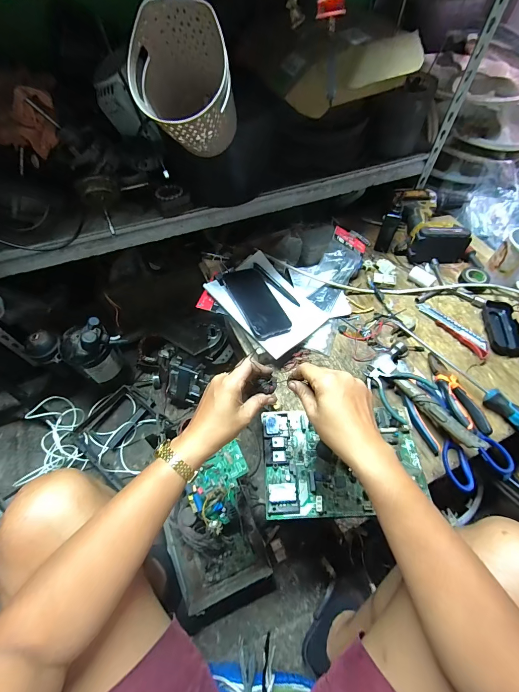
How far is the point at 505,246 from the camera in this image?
2.069ft

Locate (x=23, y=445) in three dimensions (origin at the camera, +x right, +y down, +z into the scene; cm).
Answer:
(-63.3, 26.9, 82.6)

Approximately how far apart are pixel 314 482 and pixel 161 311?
62.2 centimetres

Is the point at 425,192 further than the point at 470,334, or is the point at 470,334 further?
the point at 425,192

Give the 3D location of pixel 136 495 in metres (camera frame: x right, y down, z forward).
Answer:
(-0.129, 0.158, 0.324)

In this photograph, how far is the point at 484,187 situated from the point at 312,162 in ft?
1.664

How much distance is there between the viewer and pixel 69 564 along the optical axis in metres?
0.283

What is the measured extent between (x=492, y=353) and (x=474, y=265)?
23.6cm

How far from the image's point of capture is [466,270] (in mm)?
679

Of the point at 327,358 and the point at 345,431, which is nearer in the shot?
the point at 345,431

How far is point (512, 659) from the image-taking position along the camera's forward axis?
0.753ft

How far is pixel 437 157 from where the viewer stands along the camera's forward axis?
80.3 cm

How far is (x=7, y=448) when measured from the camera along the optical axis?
32.07 inches

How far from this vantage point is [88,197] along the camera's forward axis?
0.603 metres

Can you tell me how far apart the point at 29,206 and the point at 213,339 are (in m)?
0.495

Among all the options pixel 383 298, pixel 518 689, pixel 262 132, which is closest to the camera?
pixel 518 689

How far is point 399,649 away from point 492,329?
536mm

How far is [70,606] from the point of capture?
0.886ft

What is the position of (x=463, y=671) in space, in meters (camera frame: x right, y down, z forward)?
(0.164, 0.262, 0.247)

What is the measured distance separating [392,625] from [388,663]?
3.3cm

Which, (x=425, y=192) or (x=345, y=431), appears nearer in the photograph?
(x=345, y=431)

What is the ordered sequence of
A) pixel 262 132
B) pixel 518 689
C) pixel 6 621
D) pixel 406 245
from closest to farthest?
1. pixel 518 689
2. pixel 6 621
3. pixel 262 132
4. pixel 406 245

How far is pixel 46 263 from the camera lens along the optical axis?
0.661 m
